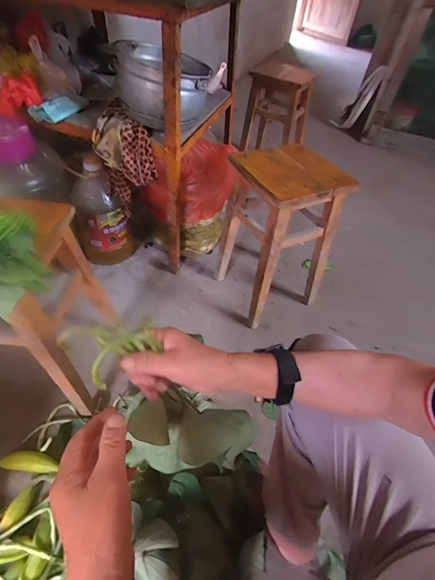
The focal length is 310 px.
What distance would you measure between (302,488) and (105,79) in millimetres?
1214

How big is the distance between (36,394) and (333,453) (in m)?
0.752

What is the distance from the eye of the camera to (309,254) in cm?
115.2

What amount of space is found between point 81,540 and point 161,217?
856mm

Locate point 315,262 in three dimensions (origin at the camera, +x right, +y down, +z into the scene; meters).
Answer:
(0.284, -0.080, 0.902)

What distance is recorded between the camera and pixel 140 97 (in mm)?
729

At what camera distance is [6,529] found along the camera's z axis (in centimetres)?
56.5

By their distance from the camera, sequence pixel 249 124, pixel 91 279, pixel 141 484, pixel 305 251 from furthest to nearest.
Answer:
pixel 249 124 → pixel 305 251 → pixel 91 279 → pixel 141 484

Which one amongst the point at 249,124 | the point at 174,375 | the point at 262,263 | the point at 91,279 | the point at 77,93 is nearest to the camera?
the point at 174,375

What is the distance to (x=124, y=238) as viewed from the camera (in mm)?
1024

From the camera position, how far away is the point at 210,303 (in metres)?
1.020

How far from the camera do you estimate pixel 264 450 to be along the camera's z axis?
0.733m

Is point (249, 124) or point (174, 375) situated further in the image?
point (249, 124)

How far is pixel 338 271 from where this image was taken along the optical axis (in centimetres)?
115.3

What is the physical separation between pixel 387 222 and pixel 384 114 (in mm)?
705

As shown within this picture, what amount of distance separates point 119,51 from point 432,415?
87.9 centimetres

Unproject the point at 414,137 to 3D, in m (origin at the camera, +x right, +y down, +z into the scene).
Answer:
(1.026, -0.794, 1.615)

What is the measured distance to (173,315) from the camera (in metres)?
0.957

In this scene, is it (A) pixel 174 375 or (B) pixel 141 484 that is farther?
(B) pixel 141 484

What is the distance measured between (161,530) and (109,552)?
1.098 feet

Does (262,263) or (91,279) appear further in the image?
(262,263)

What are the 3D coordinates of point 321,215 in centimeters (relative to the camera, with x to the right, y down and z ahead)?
(27.6, -19.9, 82.5)

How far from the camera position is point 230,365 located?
1.138 feet
